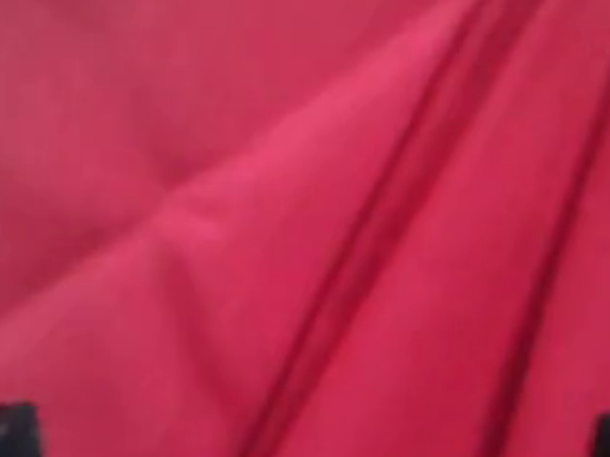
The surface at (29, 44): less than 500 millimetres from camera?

yes

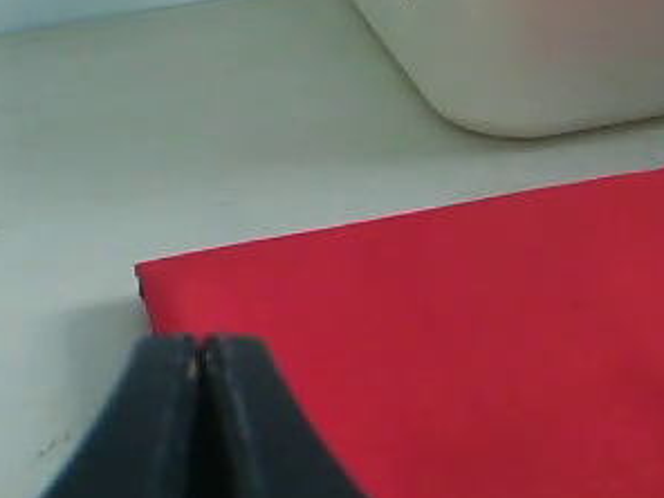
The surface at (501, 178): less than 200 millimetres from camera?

no

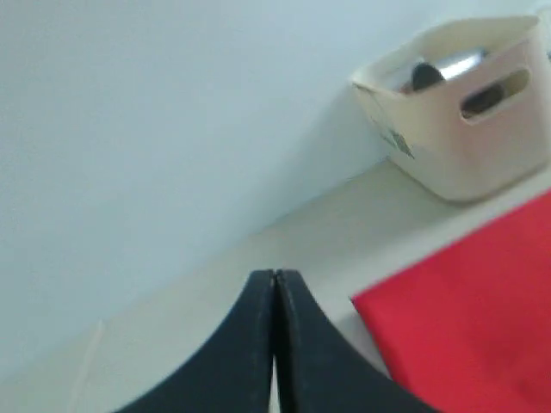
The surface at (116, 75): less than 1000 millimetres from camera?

yes

